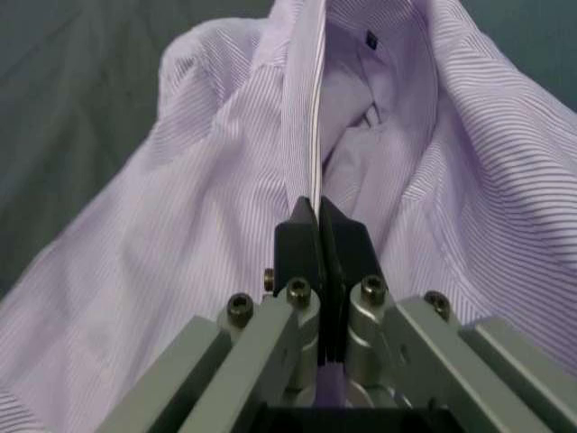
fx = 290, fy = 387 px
Input: Is the point at column 24, row 225 set back farther from the camera than the point at column 480, row 164?
1: No
2: Yes
Output: 2
Input: the point at column 51, row 21 further from lens than the shirt @ column 199, row 207
1: No
2: Yes
Output: 2
Input: Looking at this photo, what's the depth of the point at column 201, row 161?
1: 8.2 cm
2: 15.4 cm
Output: 2
Input: Along the viewing direction, how far away is the point at column 452, row 271?
1: 30.0 cm
2: 15.7 cm
3: 8.2 cm
Output: 2
Input: What is the depth value of the point at column 278, row 255?
1: 4.1 cm
2: 10.4 cm
3: 6.5 cm
4: 16.6 cm
Output: 2
Input: Compute the depth of the point at column 58, row 280 in camera coordinates.
1: 26.3 cm
2: 6.4 cm
3: 16.4 cm
4: 10.2 cm
Output: 3
